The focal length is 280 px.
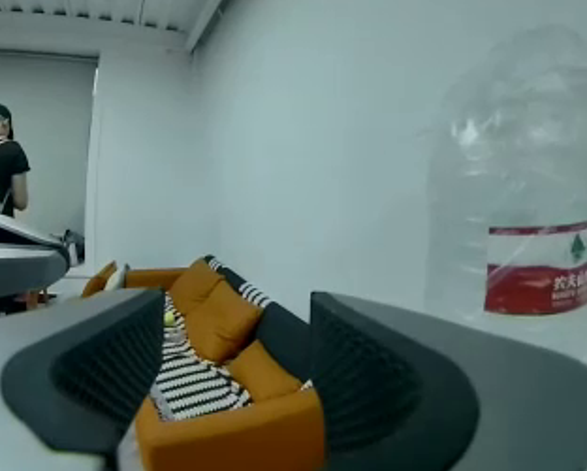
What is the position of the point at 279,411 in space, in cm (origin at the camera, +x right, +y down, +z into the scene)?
(-2.5, 51.9, 82.6)

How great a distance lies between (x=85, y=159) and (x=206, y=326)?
80.96 inches

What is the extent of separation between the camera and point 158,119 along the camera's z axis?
228.6cm

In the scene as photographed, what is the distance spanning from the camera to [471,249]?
344 mm

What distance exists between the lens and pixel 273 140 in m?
1.305

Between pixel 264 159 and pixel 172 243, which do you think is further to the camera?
pixel 172 243

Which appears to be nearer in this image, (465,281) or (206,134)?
(465,281)

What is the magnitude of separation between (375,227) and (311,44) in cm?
76.6

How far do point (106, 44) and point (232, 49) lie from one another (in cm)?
143.1

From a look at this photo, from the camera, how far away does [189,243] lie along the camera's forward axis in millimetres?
2596

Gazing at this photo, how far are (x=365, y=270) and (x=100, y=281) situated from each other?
69.89 inches

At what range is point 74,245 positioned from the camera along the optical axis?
218.3 centimetres

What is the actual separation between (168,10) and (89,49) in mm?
873

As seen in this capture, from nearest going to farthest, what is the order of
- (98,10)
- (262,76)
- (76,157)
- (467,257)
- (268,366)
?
1. (467,257)
2. (268,366)
3. (262,76)
4. (98,10)
5. (76,157)

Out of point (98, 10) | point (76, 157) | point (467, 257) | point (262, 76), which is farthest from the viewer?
point (76, 157)

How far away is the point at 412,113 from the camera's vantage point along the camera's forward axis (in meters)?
0.707

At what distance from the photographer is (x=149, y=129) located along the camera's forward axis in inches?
88.96

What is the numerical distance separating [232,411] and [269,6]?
1764mm

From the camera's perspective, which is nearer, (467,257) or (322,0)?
(467,257)

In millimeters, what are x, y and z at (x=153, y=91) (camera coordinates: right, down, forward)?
(-1301, -1310, 2207)

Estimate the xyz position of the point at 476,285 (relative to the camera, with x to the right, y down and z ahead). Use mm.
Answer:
(222, 69, 339)

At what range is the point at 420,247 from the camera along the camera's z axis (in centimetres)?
75.2

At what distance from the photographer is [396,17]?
26.29 inches
